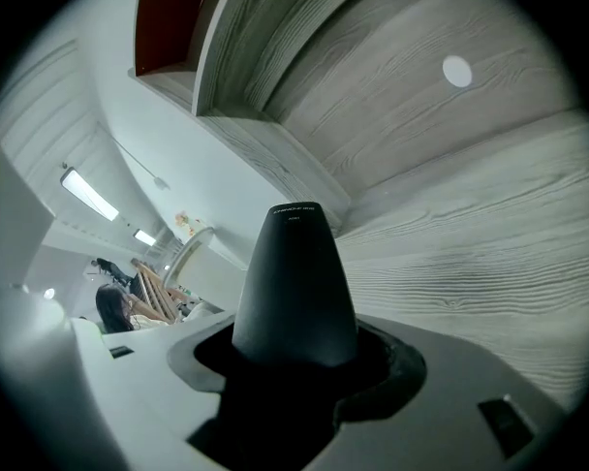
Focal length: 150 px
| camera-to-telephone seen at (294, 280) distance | 8.2 cm. |
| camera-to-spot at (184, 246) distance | 65.1 cm. |
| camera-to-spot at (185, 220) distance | 102.1 cm. |
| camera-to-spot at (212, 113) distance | 19.2 cm. |
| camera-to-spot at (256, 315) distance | 7.2 cm. |
